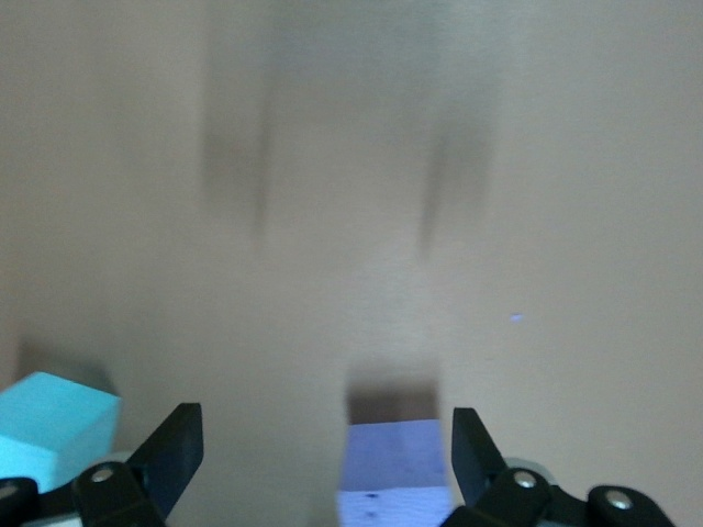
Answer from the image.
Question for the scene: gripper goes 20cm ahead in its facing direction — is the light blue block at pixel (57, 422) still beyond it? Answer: No.
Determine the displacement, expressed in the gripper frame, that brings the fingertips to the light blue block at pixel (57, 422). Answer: 16.7cm to the left, 3.7cm down, 8.3cm forward.
